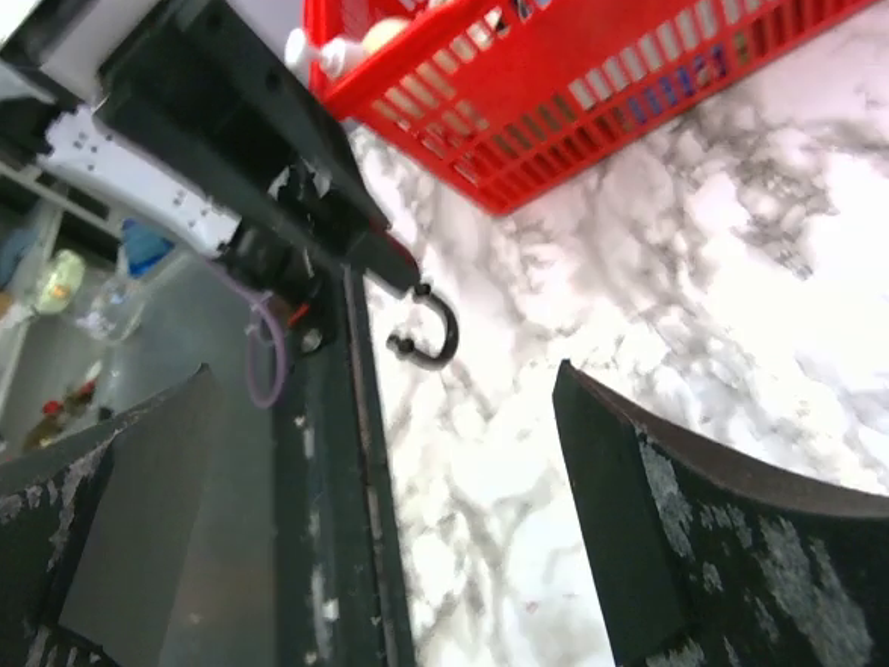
What forward distance along the tool axis separates the fingertips from the red basket seen at <635, 31>? Reply in plain English.

Roughly 14 in ahead of the tips.

Where's the red basket seen at <635, 31> relative to the claw, left or right? Reply in plain English.

Right!

